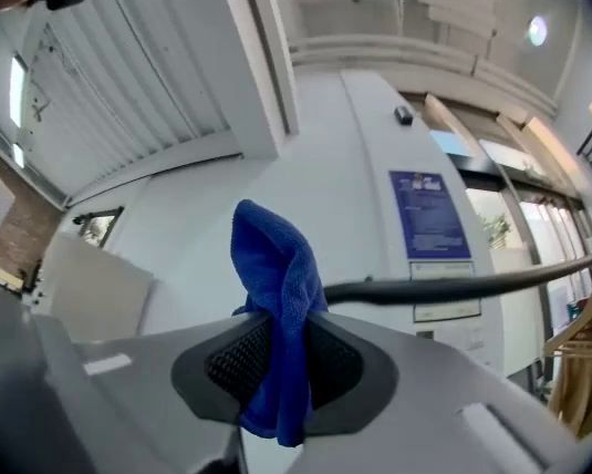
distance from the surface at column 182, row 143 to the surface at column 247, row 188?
949 mm
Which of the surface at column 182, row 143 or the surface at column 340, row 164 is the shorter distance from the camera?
the surface at column 340, row 164
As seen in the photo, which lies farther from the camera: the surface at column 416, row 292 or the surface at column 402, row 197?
the surface at column 402, row 197
